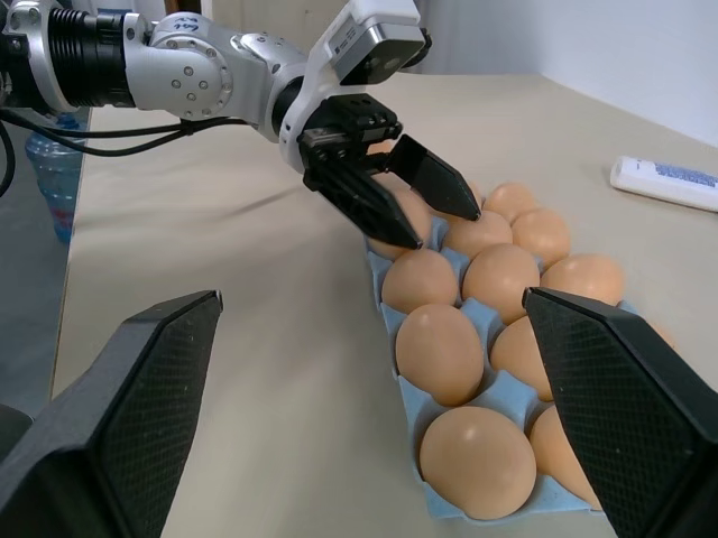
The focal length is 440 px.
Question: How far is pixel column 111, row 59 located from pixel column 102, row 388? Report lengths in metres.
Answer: 0.27 m

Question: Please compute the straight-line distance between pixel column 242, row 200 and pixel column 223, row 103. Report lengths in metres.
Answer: 0.11 m

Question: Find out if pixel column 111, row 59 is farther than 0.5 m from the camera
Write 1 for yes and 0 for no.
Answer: 0

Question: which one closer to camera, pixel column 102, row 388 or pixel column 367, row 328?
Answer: pixel column 102, row 388

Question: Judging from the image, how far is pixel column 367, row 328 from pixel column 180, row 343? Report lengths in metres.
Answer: 0.20 m

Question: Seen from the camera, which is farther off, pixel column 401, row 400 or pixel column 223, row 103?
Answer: pixel column 223, row 103

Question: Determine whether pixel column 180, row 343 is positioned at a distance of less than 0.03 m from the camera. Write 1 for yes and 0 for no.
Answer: 0

